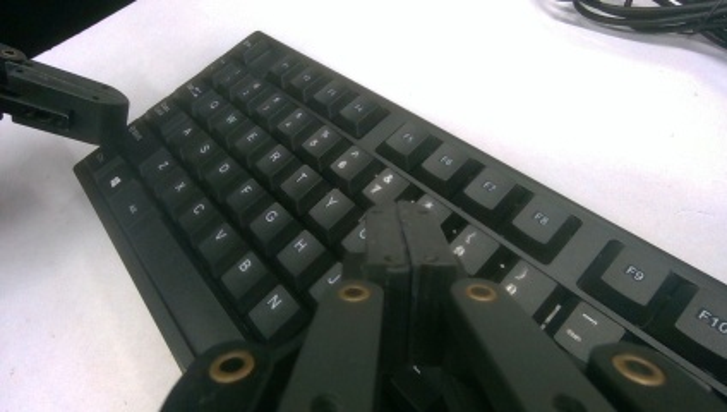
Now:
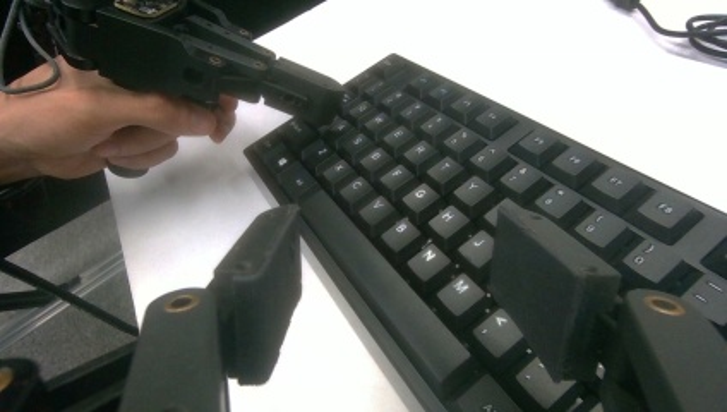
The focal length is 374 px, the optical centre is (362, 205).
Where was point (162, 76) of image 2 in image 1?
out of view
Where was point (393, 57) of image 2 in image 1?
[256, 36]
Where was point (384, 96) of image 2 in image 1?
[241, 88]
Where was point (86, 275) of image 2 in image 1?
out of view
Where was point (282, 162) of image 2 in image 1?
[114, 182]
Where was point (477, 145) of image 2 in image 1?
[339, 146]
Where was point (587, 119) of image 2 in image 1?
[472, 101]
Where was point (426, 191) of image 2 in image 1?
[277, 212]
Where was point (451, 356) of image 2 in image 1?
out of view
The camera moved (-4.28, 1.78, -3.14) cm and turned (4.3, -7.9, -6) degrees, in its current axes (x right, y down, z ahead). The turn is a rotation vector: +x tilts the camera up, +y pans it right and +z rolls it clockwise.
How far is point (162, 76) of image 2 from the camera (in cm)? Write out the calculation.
Match in image 1: out of view, so can't triangulate
Estimated depth ≈ 17.5 cm
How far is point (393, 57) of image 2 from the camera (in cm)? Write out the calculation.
Match in image 1: (256, 36)
Lens distortion: small
Corrected for the turn = (256, 36) rotated by (-4.3, 7.9, 6) degrees = (328, 66)
Disparity in x = 328 − 393 = -65 px
Pixels from centre = 328 − 362 = -34 px
Depth = (focal length × move right − pixels from centre × move ahead) ÷ disparity = (374 × (-4.28) − (-34) × (-3.14)) ÷ (-65) = (-1600.72 − 106.76) ÷ (-65) = -1707.48 ÷ (-65) = 26.3 cm
